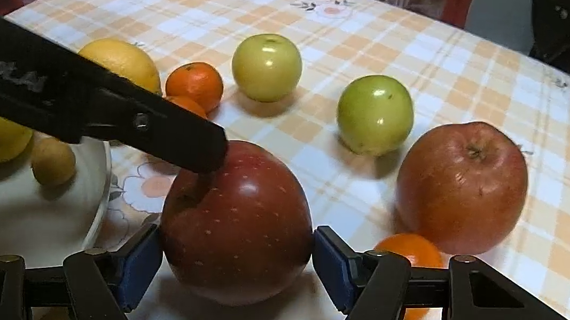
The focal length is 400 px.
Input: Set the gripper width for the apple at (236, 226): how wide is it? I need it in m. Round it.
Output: About 0.05 m, judging by the image.
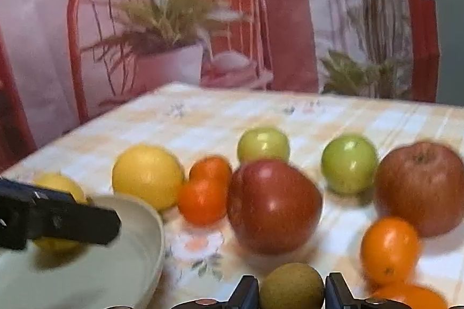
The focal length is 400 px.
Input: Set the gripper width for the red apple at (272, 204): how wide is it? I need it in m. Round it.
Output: About 0.06 m, judging by the image.
